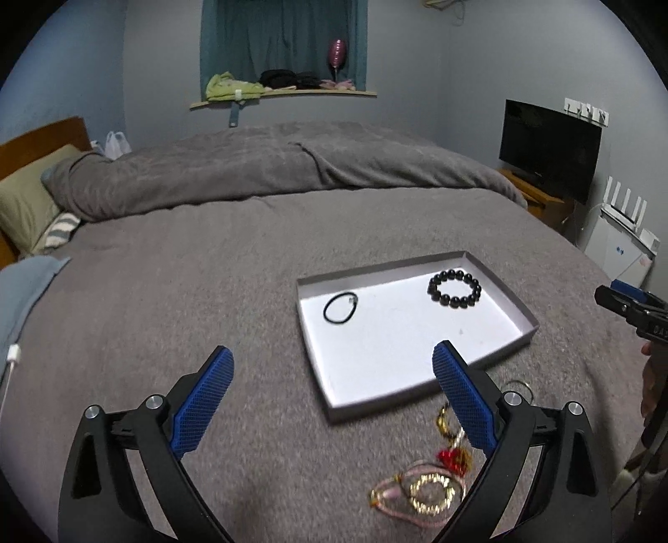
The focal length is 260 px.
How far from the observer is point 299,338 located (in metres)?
0.31

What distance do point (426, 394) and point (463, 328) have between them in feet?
0.39

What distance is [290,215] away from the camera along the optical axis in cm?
58.3

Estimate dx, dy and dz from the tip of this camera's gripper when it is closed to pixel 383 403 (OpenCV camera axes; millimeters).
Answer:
(46, 83, 84)

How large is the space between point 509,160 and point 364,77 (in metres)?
1.43

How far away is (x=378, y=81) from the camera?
71.54 inches

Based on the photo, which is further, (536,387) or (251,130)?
(251,130)

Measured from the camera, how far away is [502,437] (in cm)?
5.0

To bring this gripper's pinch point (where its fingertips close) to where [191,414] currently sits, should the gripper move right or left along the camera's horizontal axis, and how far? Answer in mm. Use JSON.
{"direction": "left", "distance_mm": 47}

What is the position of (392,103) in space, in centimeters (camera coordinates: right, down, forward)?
(54.5, -160.4, 196.6)

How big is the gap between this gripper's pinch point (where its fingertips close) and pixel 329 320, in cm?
19.7

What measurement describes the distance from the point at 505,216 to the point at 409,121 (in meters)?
2.00

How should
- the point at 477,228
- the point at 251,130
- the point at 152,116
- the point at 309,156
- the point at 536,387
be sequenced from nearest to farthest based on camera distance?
the point at 536,387
the point at 477,228
the point at 309,156
the point at 251,130
the point at 152,116

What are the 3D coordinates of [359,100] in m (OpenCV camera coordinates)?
(0.227, -1.566, 1.904)

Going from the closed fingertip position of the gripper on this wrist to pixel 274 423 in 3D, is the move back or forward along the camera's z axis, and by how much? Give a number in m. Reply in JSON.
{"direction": "forward", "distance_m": 0.088}

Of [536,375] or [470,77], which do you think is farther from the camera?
[470,77]

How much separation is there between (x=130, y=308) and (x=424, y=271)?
499 mm

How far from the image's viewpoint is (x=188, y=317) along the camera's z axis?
1.086 feet

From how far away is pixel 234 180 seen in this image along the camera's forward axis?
0.67m

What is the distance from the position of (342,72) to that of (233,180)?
2335mm

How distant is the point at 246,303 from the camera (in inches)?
14.11

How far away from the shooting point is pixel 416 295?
36.4 cm

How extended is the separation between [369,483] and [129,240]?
71.3 cm

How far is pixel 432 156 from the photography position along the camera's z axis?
74.4 centimetres

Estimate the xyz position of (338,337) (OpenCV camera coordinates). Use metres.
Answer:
(0.006, 0.075, 0.306)

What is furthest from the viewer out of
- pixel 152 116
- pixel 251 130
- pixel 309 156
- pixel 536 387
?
pixel 152 116

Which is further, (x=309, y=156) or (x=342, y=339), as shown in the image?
(x=309, y=156)
